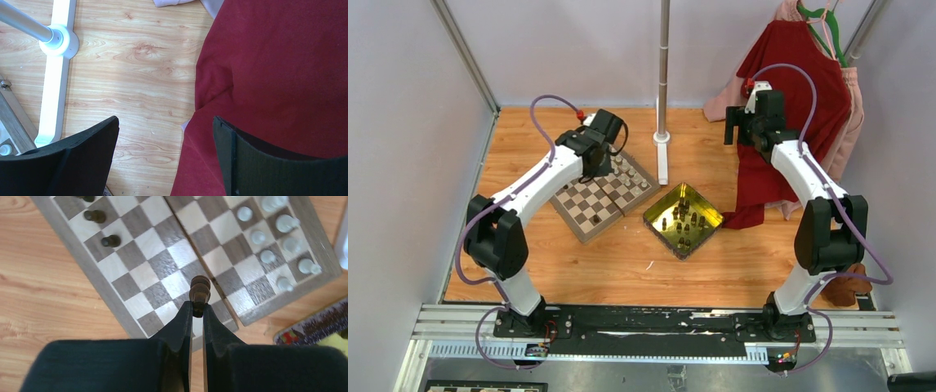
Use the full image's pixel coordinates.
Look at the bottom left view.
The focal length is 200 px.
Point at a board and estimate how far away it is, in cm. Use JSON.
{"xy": [152, 258], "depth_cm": 25.5}
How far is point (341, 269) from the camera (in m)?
0.250
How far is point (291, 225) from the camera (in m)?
0.232
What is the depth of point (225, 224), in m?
0.240
